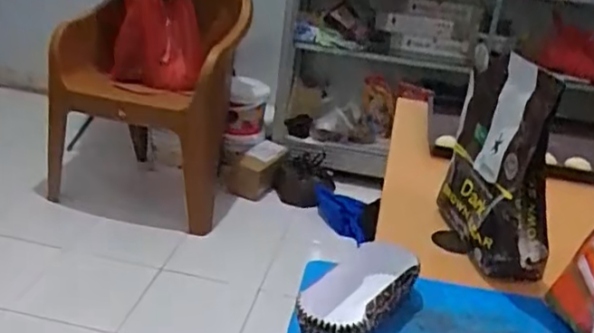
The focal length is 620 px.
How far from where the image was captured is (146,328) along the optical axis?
162.3cm

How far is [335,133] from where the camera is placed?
7.850 ft

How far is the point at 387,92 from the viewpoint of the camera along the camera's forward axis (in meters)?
2.185

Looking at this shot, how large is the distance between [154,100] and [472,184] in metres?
1.295

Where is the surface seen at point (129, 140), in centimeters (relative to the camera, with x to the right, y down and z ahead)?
(-59.6, -9.2, 221.9)

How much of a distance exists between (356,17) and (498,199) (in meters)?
1.765

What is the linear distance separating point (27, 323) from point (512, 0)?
1.894 meters

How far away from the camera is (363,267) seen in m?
0.608

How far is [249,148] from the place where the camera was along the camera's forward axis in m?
2.355

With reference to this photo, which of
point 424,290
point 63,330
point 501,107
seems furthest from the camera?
point 63,330

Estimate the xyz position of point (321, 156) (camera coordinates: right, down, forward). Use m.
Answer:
(0.098, -0.037, 2.447)

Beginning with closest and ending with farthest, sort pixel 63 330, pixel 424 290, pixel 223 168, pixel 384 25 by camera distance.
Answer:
1. pixel 424 290
2. pixel 63 330
3. pixel 384 25
4. pixel 223 168

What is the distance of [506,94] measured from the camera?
25.39 inches

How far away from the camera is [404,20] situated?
7.316 ft

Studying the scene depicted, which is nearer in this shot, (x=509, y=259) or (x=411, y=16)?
(x=509, y=259)

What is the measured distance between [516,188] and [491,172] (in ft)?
0.165

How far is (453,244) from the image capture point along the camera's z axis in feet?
2.243

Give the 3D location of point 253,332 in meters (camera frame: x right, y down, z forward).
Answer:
(-0.117, 0.444, 1.660)

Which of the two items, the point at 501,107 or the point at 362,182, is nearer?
the point at 501,107

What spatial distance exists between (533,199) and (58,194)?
182.2cm

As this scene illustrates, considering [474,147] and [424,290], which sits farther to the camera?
[474,147]

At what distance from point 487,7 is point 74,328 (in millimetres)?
1788

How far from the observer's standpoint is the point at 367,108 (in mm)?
2393
